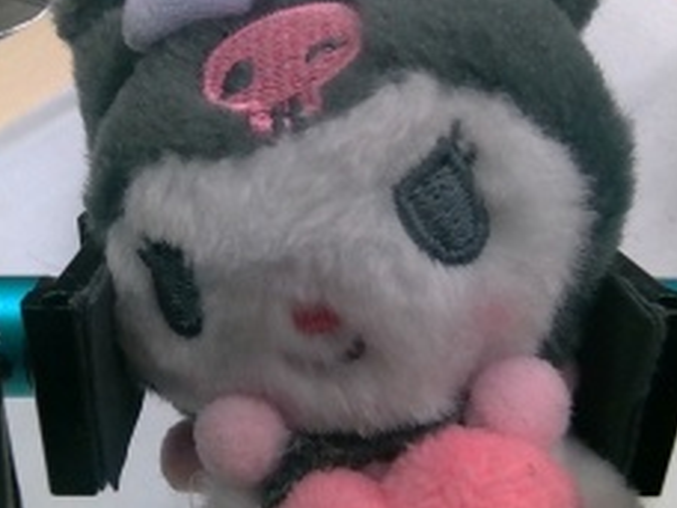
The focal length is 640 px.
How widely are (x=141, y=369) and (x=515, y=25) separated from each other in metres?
0.061

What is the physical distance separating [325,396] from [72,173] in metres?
0.296

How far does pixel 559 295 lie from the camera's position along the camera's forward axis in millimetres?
79

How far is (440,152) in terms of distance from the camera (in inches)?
2.74

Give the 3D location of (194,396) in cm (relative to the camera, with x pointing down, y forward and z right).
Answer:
(1.8, 8.0, -1.8)

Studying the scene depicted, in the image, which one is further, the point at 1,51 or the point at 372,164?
the point at 1,51

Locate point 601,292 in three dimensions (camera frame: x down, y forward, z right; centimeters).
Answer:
(0.5, 8.6, 3.3)

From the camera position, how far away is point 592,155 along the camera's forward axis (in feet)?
0.243

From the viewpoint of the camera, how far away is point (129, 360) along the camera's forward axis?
8.3cm

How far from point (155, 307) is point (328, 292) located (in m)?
0.022

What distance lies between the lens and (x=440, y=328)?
0.072 m

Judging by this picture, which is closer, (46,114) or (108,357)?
(108,357)

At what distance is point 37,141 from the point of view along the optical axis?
0.337 metres

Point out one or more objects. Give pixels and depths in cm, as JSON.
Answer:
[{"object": "plush toy", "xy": [345, 248], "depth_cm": 6.9}]

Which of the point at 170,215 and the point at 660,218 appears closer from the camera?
the point at 170,215

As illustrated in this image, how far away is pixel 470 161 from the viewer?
70mm

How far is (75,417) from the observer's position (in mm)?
77

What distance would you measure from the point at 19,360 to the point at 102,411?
0.012 metres
